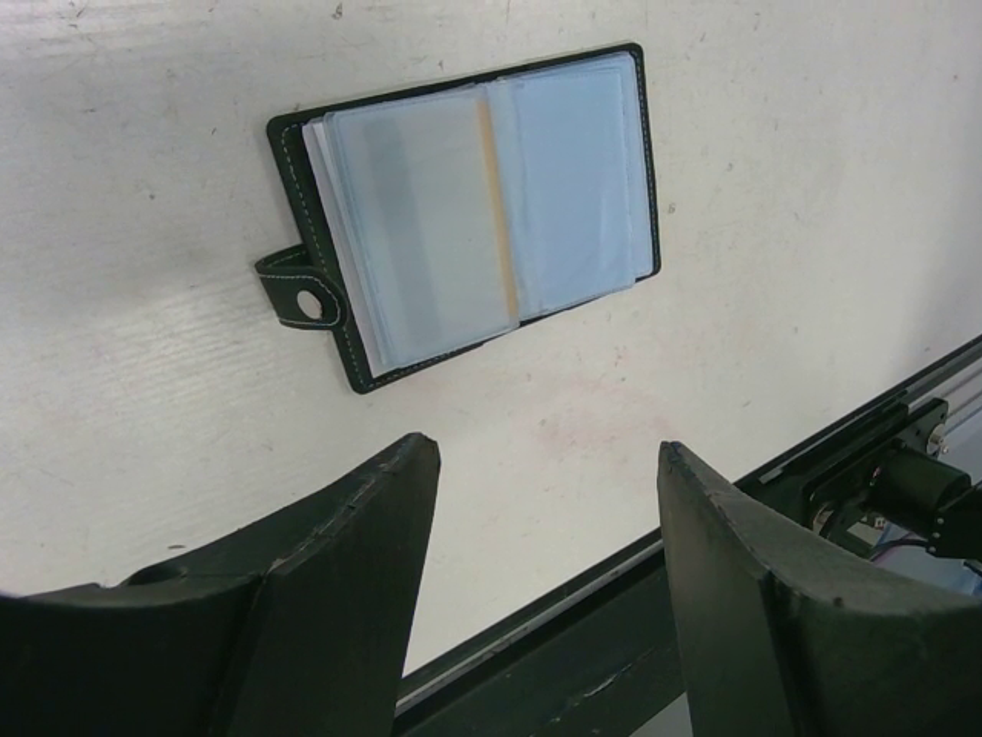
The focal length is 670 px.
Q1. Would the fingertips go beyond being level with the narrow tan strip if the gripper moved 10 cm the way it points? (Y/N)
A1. N

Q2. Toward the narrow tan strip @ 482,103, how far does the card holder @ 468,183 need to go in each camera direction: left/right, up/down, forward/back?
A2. right: 0.6 cm; up: 2.7 cm; back: 0.8 cm

